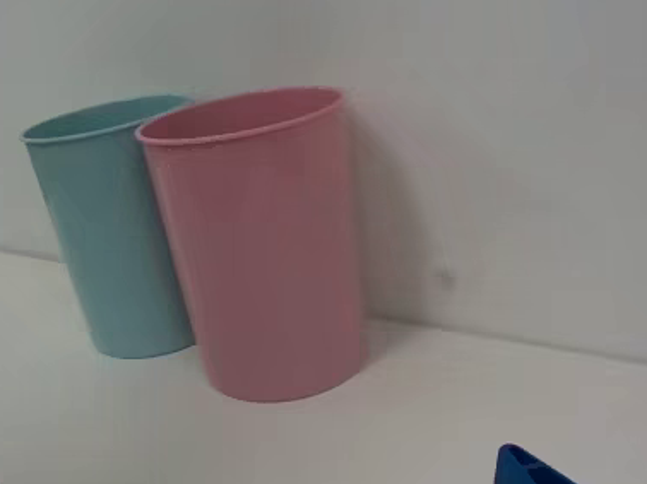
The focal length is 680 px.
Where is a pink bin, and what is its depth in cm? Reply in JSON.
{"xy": [259, 226], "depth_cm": 47.9}
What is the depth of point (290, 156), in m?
0.462
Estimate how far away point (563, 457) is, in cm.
43.0
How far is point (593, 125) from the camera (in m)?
0.457
